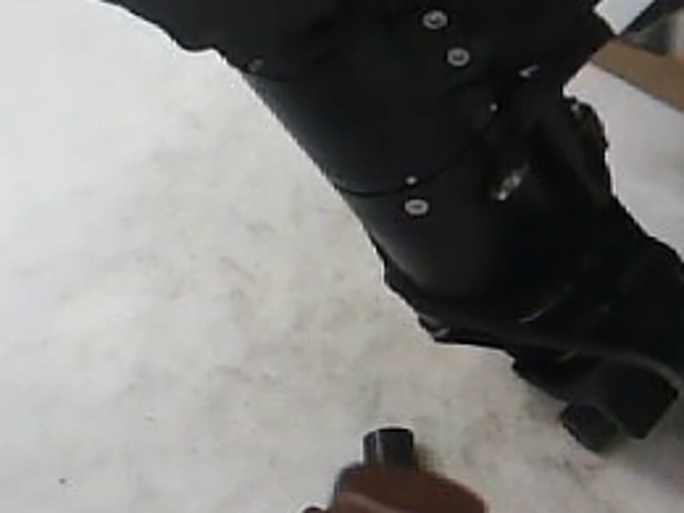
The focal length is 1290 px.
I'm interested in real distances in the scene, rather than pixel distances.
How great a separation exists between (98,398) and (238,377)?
60 millimetres

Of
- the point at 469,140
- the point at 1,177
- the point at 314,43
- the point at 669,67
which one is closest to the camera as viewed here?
the point at 314,43

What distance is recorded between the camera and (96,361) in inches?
20.44

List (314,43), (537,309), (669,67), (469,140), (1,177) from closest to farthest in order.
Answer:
(314,43) < (469,140) < (537,309) < (669,67) < (1,177)

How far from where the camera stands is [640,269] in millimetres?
349

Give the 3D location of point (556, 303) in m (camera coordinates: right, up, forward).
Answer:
(0.058, -0.013, 0.347)

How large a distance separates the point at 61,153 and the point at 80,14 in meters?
0.080

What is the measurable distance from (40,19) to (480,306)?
1.159 ft

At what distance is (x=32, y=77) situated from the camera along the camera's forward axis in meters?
0.612

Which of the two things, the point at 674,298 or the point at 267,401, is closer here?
the point at 674,298

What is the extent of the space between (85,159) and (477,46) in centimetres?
32.2

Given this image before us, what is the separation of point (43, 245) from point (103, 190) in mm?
35

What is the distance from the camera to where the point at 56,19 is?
0.627 m

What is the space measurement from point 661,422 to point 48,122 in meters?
0.317

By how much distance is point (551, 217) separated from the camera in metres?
0.344

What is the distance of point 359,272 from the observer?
0.494m

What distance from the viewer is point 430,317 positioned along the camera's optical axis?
375 mm

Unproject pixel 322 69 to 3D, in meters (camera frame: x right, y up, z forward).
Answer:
(-0.004, 0.042, 0.289)

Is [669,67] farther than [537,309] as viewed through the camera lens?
Yes

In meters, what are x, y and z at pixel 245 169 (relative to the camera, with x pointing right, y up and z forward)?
(-0.040, 0.036, 0.539)

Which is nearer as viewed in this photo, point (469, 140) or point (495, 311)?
point (469, 140)

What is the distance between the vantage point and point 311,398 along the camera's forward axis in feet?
1.558

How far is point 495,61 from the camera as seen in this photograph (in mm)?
294
